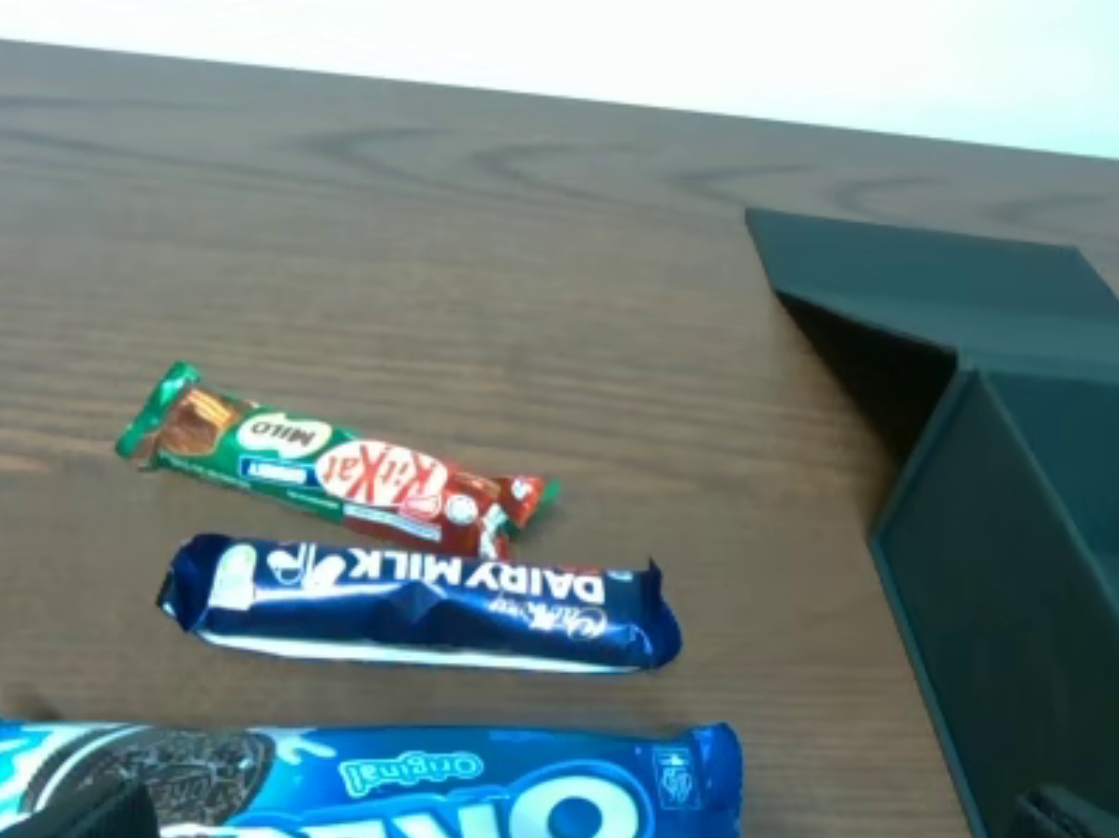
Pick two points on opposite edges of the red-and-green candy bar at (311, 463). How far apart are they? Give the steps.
Physical size ≈ 13.0 cm
Opposite edges: (140, 408), (512, 528)
Size in the image = √((512 - 140)² + (528 - 408)²) = 391 px
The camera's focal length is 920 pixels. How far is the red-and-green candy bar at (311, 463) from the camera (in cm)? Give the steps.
Distance from the camera = focal length × physical size / size in the image = 920 × 13.0 / 391 = 30.6 cm
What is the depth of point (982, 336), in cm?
30.8
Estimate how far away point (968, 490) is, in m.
0.270
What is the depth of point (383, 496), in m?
0.282
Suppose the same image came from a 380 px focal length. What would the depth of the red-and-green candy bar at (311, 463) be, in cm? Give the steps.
Distance from the camera = focal length × physical size / size in the image = 380 × 13.0 / 391 = 12.6 cm
